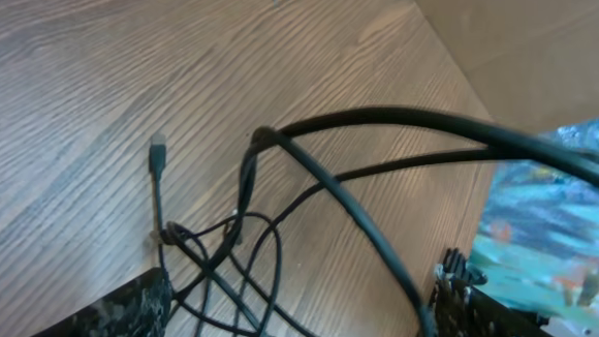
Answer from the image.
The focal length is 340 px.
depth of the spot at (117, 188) 32.0 cm
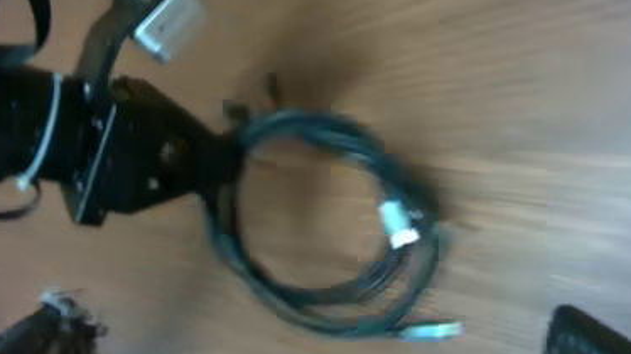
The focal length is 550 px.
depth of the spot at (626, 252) 28.4 cm
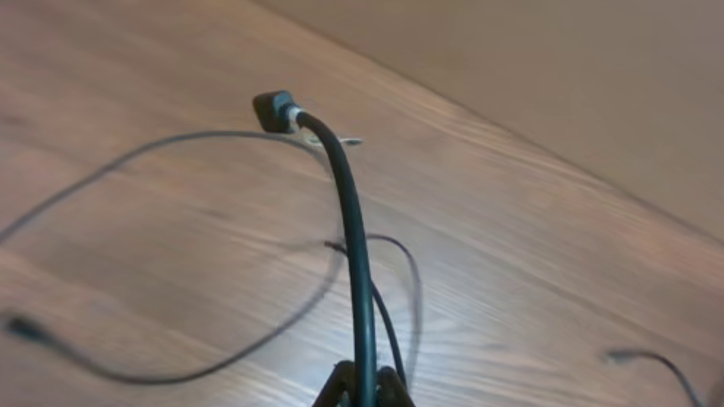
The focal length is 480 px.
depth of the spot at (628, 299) 57.8 cm
